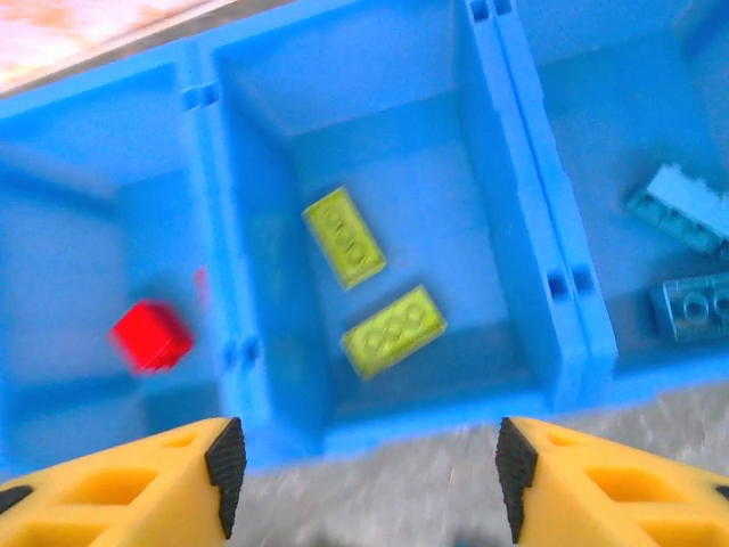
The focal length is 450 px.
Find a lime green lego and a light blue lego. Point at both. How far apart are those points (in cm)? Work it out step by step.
Lime green lego: pixel (411, 321), depth: about 29.6 cm
Light blue lego: pixel (679, 204), depth: about 25.7 cm
Difference in the image plane: about 16.9 cm
Depth difference = 29.6 - 25.7 = 3.9 cm
Total distance = sqrt(difference in the image plane^2 + depth difference^2) = sqrt(16.9^2 + 3.9^2) = 17.3 cm
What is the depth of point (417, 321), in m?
0.295
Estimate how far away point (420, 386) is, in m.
0.299
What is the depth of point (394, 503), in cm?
29.7
